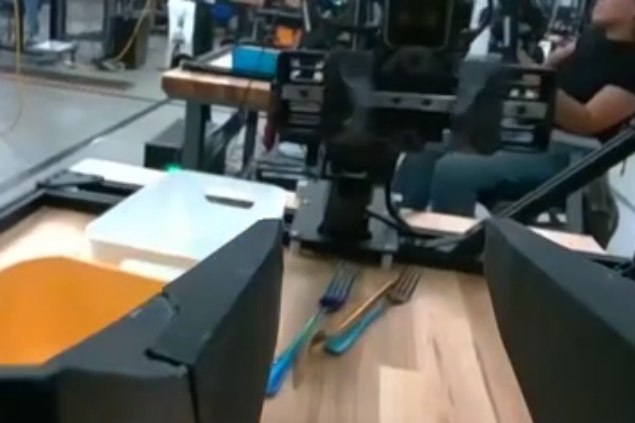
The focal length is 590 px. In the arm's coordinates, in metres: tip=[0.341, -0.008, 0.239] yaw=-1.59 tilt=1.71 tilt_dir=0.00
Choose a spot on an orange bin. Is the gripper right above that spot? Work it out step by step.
Orange bin: at (11, 315)
Where the gripper would land: below the picture
Error right in the picture ≈ -0.221 m
Error up in the picture ≈ 0.275 m
Picture right, in the arm's axes = (cos(yaw), sin(yaw)) = (cos(-1.59), sin(-1.59)) = (-0.019, -1.000)
Picture up, in the arm's axes = (-sin(yaw), cos(yaw)) = (1.000, -0.019)
Move = error right × picture right + error up × picture up = -0.221 × (-0.019, -1.000) + 0.275 × (1.000, -0.019) = (0.279, 0.216) m
Target = tip + move = (0.341, -0.008) + (0.279, 0.216) = (0.620, 0.208) m
Distance to move = √(0.279² + 0.216²) = 0.353 m
Lined up (within 0.02 m)? 0.353 ≥ 0.02, so no
